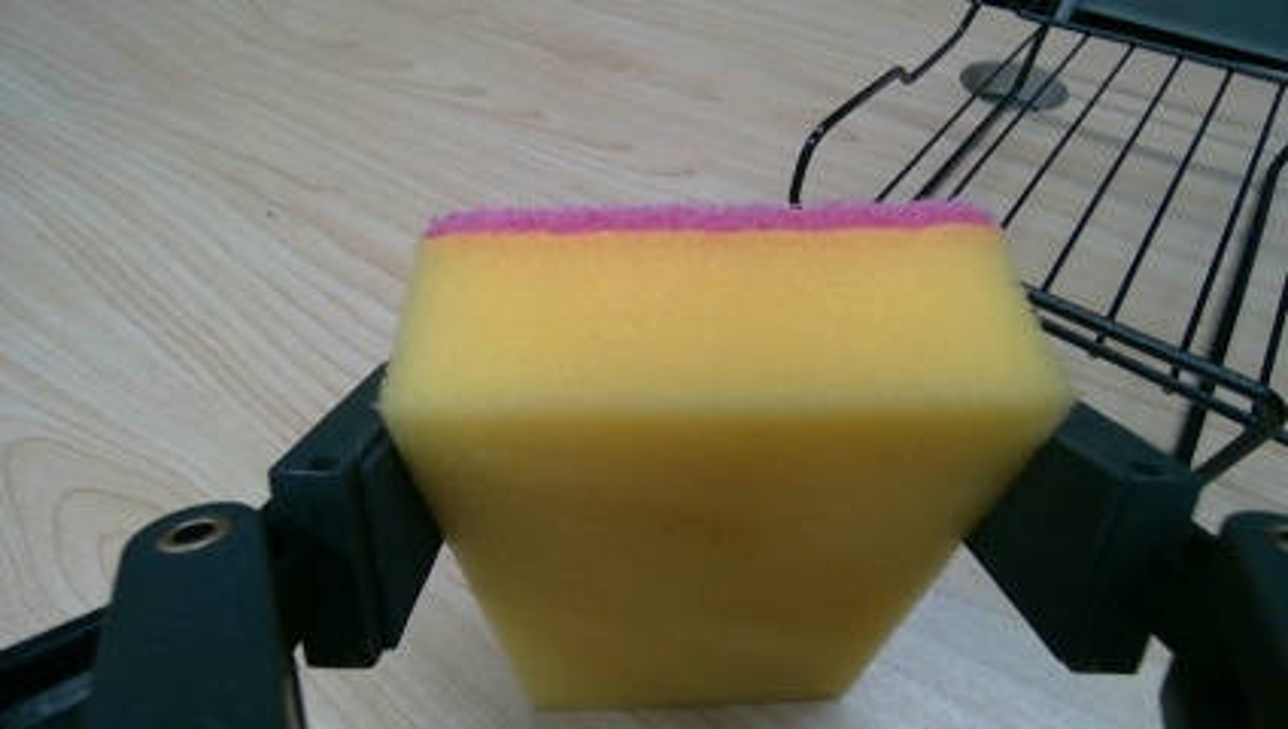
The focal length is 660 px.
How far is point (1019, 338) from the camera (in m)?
0.064
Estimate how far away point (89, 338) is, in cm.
21.7
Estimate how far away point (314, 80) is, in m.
0.326
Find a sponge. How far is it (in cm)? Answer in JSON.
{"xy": [727, 402], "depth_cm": 6.1}
